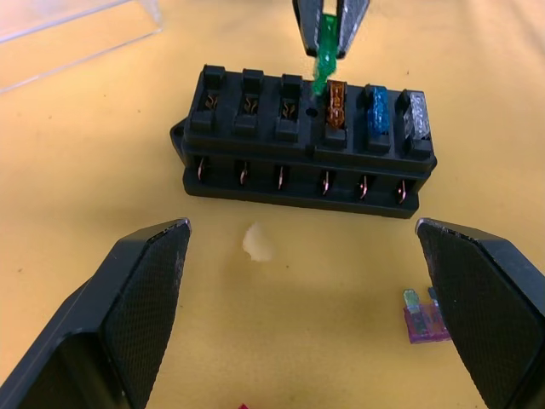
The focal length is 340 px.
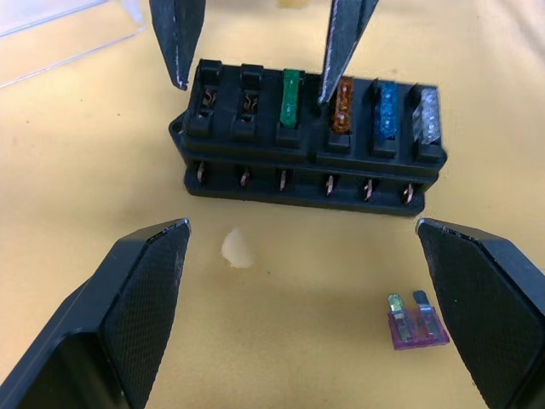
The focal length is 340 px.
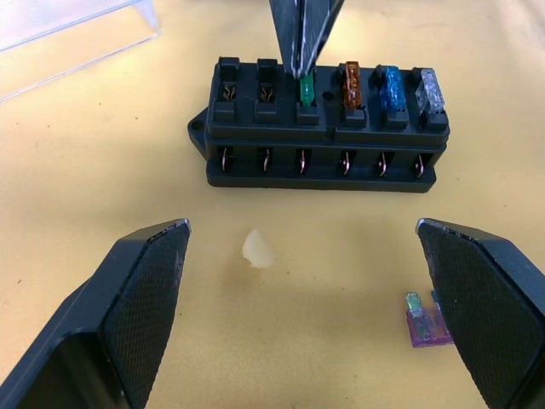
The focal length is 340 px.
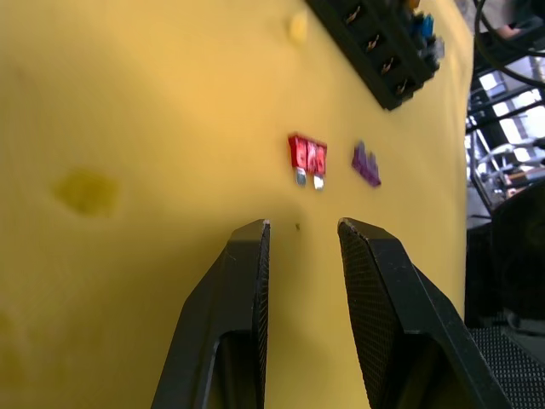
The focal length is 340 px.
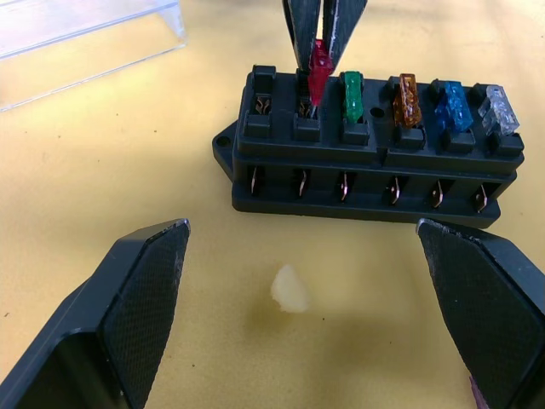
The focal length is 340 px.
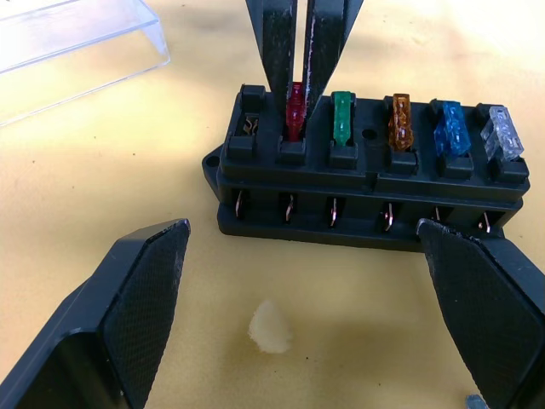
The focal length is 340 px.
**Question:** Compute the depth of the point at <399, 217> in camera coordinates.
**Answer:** ~10.9 cm.

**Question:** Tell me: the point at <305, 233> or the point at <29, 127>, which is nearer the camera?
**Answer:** The point at <305, 233>.

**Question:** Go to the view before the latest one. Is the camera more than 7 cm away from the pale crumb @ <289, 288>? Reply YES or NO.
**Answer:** YES.

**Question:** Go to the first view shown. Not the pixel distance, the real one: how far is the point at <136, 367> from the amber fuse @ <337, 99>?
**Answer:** ~10.3 cm.

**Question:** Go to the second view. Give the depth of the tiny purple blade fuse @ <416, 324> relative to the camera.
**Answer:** ~11.1 cm.

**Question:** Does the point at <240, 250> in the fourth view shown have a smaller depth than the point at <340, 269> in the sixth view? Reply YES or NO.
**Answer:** YES.

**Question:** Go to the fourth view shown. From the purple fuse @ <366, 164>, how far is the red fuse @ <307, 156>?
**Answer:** ~4.3 cm.

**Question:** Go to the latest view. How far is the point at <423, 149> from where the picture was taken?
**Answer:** ~10.6 cm.

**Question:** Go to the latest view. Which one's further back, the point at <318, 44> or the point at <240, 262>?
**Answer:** The point at <240, 262>.

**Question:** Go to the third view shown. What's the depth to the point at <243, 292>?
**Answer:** ~12.0 cm.

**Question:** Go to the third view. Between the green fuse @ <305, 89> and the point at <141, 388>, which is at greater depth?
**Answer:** The green fuse @ <305, 89>.

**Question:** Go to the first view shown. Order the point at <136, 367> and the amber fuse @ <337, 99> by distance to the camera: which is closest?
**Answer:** The point at <136, 367>.

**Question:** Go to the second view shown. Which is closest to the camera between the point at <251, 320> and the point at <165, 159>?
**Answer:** The point at <251, 320>.

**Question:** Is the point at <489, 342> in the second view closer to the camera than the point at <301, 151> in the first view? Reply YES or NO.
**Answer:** YES.

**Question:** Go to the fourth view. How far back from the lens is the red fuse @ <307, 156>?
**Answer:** ~12.6 cm.

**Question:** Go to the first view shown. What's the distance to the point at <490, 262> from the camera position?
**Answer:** ~6.9 cm.

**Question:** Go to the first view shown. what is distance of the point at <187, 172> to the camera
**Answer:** ~13.2 cm.

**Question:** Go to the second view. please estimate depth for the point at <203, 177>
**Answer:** ~13.1 cm.

